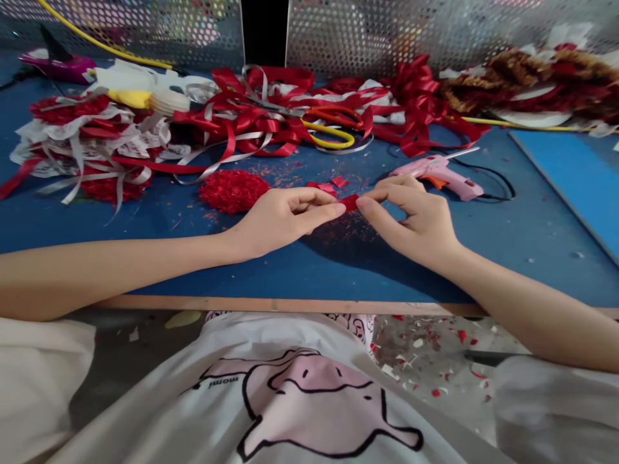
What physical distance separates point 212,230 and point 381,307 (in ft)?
0.758

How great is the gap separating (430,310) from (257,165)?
337 mm

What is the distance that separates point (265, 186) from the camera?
27.2 cm

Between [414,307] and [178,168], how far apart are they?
377 mm

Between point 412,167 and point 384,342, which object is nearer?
point 412,167

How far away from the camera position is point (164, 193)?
25.6 cm

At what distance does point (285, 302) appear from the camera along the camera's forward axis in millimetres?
222

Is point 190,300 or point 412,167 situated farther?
point 412,167

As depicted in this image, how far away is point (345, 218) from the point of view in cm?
28.1

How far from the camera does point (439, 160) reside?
332 mm

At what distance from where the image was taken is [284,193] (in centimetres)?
19.5

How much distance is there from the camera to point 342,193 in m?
0.297

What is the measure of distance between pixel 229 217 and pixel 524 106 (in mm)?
614

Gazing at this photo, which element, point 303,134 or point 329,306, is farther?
point 303,134

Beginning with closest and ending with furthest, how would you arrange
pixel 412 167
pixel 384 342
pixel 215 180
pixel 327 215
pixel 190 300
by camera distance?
1. pixel 327 215
2. pixel 190 300
3. pixel 215 180
4. pixel 412 167
5. pixel 384 342

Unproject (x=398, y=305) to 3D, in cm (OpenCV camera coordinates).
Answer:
(10.0, 11.0, 24.0)

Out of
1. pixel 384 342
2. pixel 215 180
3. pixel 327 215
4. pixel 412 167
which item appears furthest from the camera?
pixel 384 342

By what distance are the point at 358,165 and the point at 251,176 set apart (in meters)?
0.173

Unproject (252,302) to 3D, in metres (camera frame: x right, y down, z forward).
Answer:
(-0.062, 0.100, 0.216)

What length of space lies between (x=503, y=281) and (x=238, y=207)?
0.972 ft

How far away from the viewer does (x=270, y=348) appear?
0.295m

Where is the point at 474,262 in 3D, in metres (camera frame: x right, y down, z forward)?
(0.161, 0.040, 0.215)

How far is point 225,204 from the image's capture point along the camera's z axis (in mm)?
248
